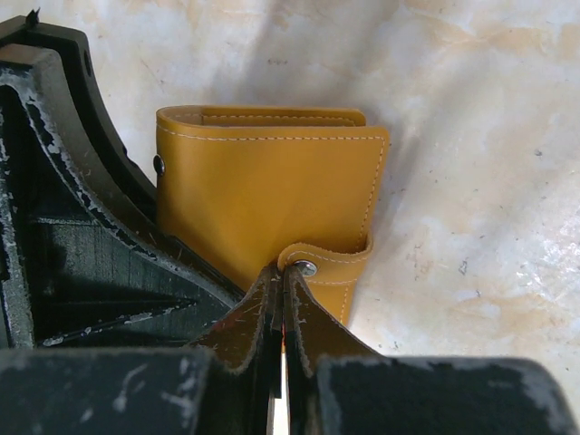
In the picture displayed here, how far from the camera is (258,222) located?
0.131 meters

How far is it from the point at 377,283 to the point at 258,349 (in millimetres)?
106

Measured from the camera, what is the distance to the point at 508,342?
0.154 metres

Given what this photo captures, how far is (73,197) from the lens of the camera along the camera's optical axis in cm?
9.6

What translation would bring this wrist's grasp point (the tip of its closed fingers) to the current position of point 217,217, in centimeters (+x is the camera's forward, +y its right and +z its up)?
(-2.2, -2.0, 2.2)

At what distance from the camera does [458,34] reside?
137mm

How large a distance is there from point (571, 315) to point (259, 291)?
118 mm

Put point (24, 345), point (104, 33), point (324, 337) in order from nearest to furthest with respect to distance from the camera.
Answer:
point (324, 337)
point (24, 345)
point (104, 33)

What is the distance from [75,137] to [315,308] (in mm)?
71

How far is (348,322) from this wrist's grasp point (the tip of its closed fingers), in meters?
0.050

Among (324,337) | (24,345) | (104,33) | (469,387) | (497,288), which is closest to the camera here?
(469,387)

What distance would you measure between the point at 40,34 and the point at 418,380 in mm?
121

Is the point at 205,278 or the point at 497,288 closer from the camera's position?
the point at 205,278

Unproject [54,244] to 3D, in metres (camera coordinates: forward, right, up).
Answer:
(0.106, -0.064, -0.007)

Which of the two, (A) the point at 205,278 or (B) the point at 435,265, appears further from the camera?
(B) the point at 435,265

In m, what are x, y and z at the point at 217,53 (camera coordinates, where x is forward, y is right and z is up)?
(0.176, -0.032, 0.073)

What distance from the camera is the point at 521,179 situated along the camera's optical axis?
0.140 metres

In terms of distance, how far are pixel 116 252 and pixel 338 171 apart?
0.237ft

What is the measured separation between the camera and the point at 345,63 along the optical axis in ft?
0.509

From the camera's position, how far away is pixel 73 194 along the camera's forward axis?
0.091 m

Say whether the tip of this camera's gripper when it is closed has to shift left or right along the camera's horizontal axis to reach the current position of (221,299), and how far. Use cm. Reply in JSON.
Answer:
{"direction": "left", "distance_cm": 2.0}

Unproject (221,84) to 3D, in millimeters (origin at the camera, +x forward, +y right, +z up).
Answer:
(179, -31, 60)

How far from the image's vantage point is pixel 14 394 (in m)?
0.031

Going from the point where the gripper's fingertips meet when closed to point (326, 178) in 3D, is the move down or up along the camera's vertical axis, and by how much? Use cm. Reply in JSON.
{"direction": "up", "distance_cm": 3.4}

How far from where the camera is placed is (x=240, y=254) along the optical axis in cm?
13.6

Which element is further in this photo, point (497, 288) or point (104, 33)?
point (104, 33)
